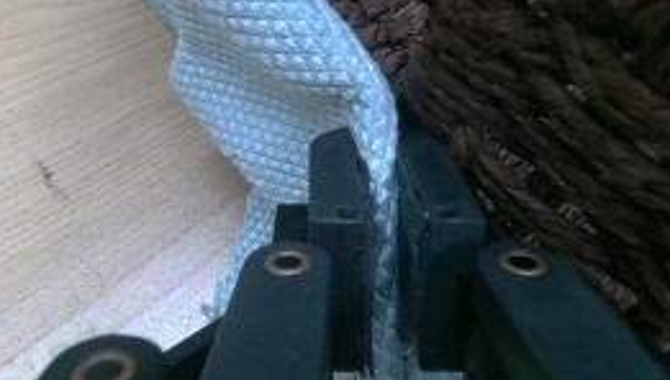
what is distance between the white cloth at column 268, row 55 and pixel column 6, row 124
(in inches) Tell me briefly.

Just about 4.5 in.

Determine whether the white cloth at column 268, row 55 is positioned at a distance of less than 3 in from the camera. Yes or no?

no

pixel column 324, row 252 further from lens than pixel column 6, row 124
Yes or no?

no

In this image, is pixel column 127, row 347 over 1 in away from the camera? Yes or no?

yes

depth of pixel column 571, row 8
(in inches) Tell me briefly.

Maybe 3.2 in.

